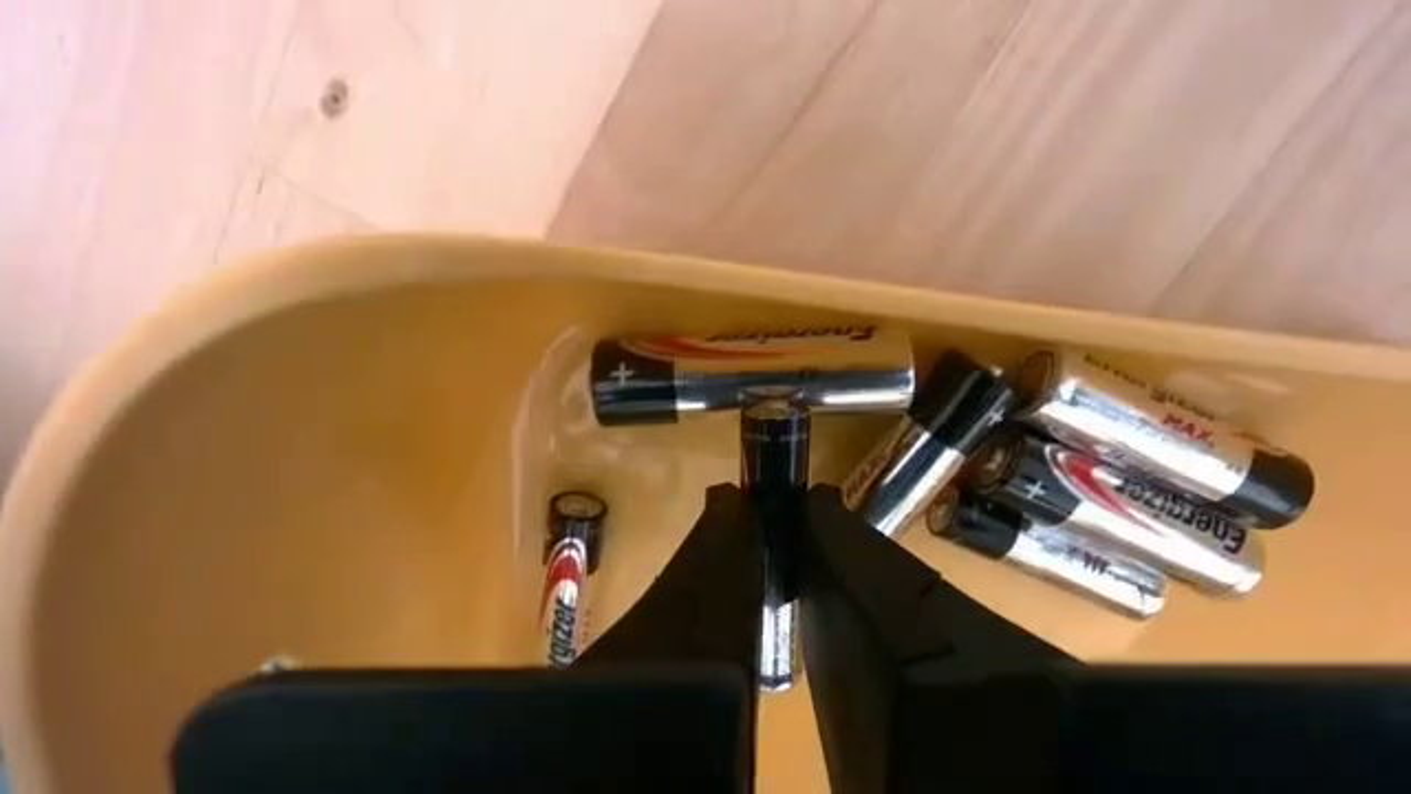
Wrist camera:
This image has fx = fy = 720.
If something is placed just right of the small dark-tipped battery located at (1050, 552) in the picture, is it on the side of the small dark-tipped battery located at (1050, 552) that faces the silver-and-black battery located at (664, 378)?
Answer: No.
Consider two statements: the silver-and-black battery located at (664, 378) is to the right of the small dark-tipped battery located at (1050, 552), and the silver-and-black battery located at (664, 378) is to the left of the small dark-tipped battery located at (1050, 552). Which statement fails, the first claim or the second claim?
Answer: The first claim.
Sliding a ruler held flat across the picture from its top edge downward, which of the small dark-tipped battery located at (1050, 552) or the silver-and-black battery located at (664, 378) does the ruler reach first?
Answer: The silver-and-black battery.
